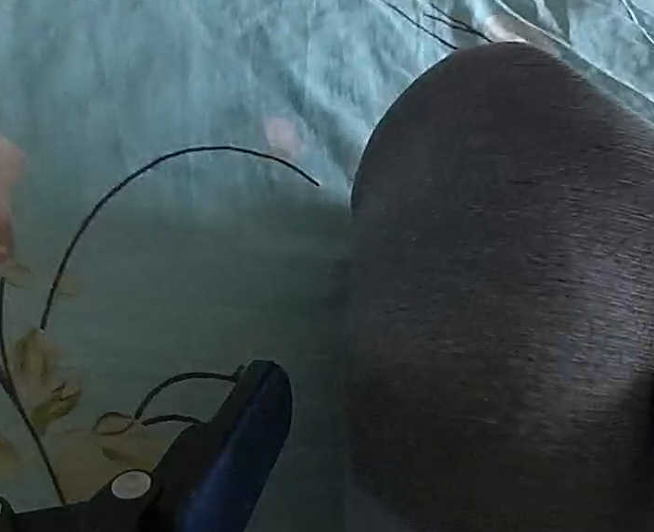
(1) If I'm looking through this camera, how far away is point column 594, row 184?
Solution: 10.9 cm
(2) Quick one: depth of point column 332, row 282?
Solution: 16.6 cm
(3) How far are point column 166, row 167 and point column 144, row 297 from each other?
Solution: 4.2 cm
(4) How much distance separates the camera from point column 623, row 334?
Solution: 10.1 cm
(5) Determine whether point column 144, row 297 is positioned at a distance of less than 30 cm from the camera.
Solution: Yes
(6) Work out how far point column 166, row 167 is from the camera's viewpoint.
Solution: 17.0 cm
